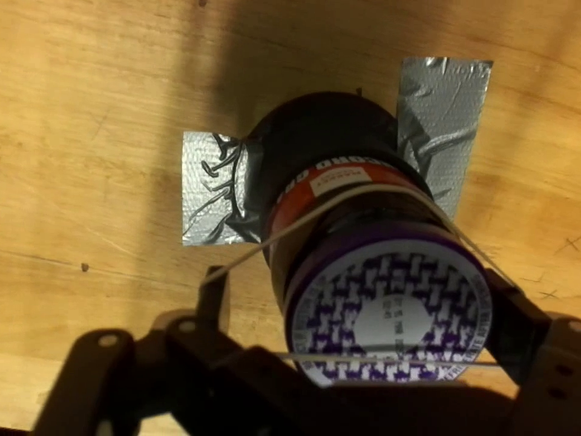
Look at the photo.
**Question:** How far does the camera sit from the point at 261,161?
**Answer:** 0.249 m.

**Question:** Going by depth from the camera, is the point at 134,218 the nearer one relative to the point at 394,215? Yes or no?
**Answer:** No.

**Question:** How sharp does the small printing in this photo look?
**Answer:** The small printing is blurry and hard to read.

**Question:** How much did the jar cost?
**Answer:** The photo can't tell us that.

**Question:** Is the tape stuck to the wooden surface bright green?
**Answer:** No, it's silver-grey.

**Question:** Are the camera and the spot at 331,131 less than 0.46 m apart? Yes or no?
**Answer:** Yes.

